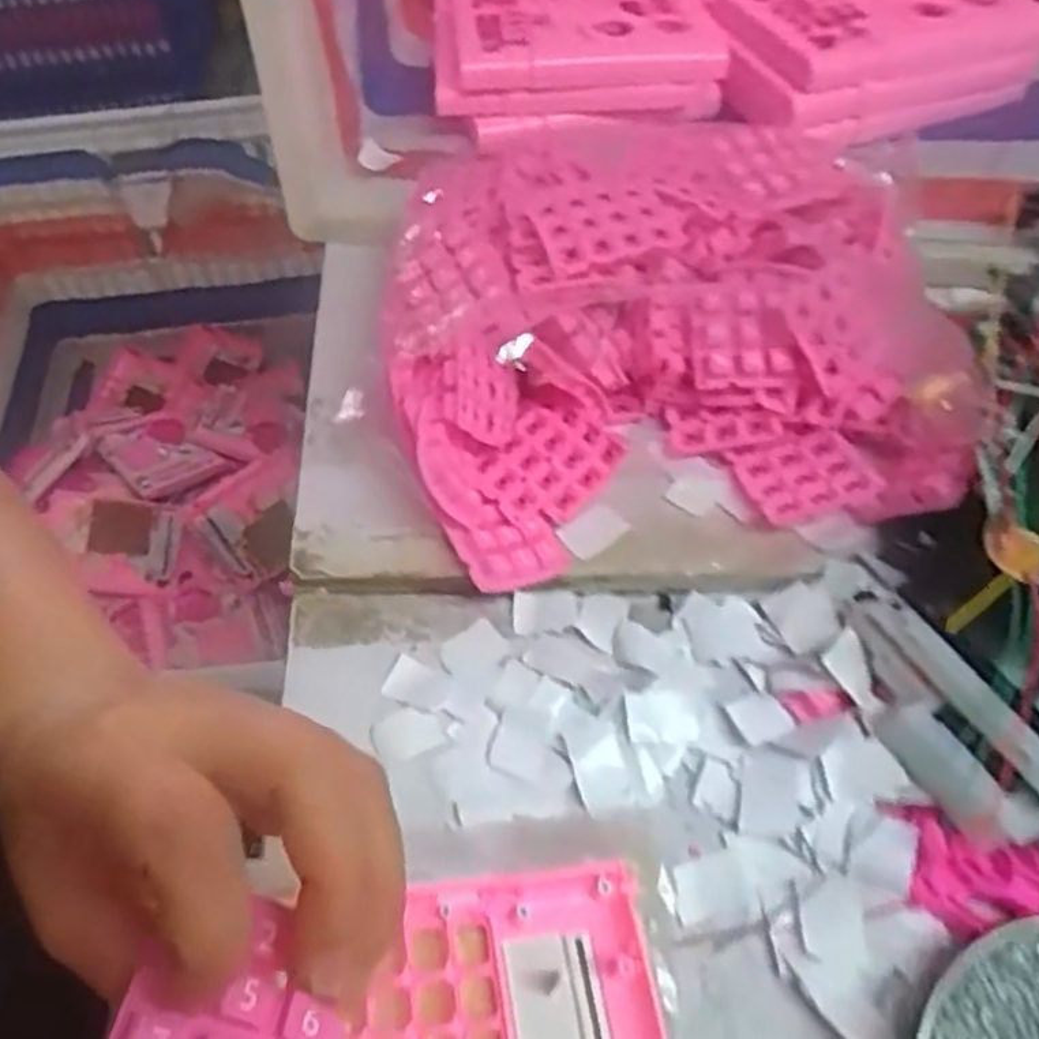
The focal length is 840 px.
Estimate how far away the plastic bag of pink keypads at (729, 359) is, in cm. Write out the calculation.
Edges: (385, 359), (976, 359)
Actual size: about 28.4 cm
Size in pixels = 976 - 385 = 591 px
Distance from the camera = focal length * actual size / size in pixels = 840 * 28.4 / 591 = 40.4 cm
